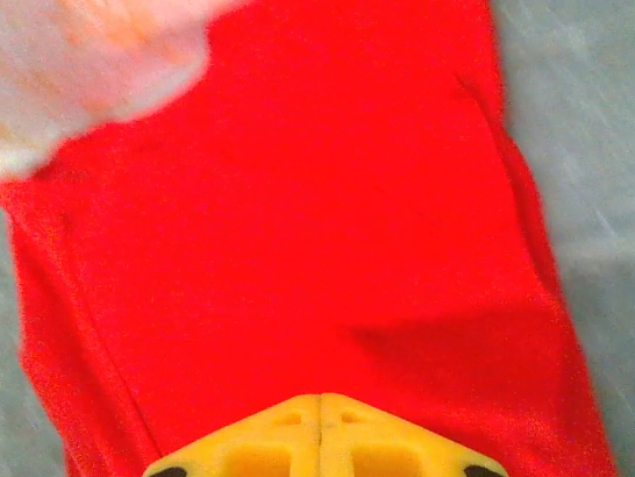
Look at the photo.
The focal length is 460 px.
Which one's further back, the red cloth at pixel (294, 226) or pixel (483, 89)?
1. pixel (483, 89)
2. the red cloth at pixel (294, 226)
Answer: 2
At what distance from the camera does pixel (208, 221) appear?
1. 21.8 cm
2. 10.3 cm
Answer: 1
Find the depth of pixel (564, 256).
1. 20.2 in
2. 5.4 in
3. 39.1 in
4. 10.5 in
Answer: 2
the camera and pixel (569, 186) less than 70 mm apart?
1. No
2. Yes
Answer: 1
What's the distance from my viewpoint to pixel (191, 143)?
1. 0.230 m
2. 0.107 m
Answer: 1
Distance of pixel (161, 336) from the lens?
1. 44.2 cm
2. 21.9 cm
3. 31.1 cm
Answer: 2
